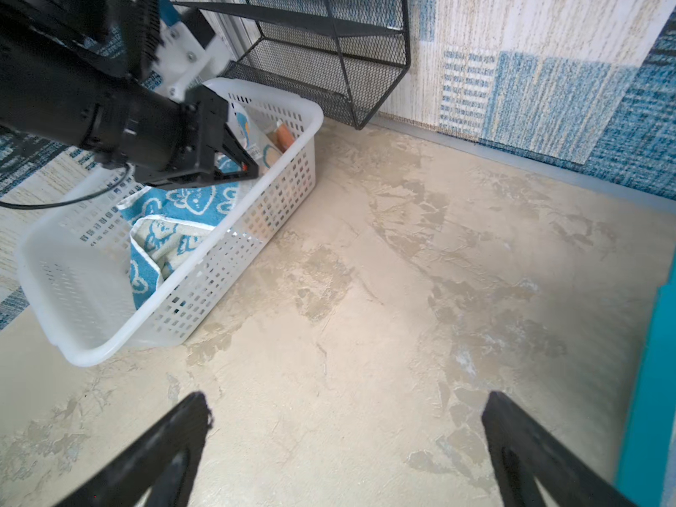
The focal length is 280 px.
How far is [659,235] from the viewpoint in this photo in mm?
279

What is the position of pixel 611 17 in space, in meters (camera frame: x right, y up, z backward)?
(0.250, 0.202, -0.250)

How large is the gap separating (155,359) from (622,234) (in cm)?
54.4

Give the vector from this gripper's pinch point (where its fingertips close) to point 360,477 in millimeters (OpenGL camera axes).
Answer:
(18, -132, -153)

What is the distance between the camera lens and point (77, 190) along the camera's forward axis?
15.65 inches

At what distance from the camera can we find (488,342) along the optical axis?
0.895 feet

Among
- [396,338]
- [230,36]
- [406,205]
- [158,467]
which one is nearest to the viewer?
[158,467]

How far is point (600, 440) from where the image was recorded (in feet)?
0.720

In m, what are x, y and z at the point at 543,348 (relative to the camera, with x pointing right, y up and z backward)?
(0.190, -0.082, -0.258)

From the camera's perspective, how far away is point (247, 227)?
333 mm

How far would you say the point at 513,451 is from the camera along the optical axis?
79mm

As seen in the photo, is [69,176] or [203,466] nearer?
[203,466]

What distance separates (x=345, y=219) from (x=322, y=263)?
0.068m

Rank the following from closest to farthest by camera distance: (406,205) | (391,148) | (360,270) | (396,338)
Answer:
(396,338) < (360,270) < (406,205) < (391,148)

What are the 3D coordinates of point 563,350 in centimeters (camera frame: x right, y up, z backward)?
(20.5, -8.2, -25.4)

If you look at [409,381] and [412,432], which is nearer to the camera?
[412,432]

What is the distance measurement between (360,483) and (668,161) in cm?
43.8

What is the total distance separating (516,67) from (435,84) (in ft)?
0.346

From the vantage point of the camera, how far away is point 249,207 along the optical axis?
12.43 inches

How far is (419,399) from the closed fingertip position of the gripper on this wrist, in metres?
0.201

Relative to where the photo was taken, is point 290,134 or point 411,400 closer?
point 411,400

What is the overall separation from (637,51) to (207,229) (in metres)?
0.497

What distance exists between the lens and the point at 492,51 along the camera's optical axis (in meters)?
0.329

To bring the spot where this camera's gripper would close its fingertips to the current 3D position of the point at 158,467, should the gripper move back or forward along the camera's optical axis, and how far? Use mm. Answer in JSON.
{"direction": "back", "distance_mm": 22}

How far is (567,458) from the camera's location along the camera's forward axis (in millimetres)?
65

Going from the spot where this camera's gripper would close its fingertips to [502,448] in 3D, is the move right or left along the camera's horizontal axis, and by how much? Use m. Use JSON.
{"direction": "right", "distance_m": 0.047}

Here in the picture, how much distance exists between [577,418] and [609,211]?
8.36 inches
